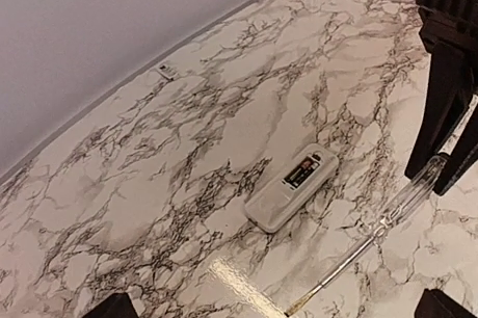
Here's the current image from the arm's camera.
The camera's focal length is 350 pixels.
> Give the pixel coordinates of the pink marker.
I'd need a view that shows the pink marker, and this one doesn't.
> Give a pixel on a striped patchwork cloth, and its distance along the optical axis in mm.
I can't find the striped patchwork cloth in this picture.
